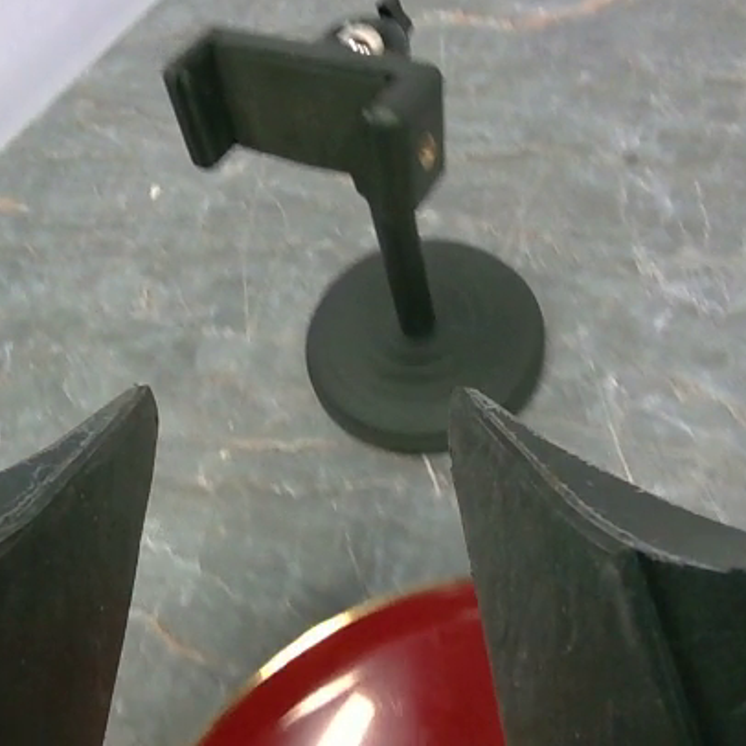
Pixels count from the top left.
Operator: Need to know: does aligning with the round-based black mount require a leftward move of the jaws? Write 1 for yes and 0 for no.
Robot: 0
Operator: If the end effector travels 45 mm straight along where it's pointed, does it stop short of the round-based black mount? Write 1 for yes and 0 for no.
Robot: 1
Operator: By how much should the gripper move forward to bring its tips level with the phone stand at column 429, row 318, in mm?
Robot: Approximately 123 mm
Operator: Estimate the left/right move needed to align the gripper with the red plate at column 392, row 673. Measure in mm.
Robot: Right: 31 mm
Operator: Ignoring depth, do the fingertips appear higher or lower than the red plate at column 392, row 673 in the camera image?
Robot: Higher
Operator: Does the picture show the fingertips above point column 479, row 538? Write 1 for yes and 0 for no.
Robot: 1
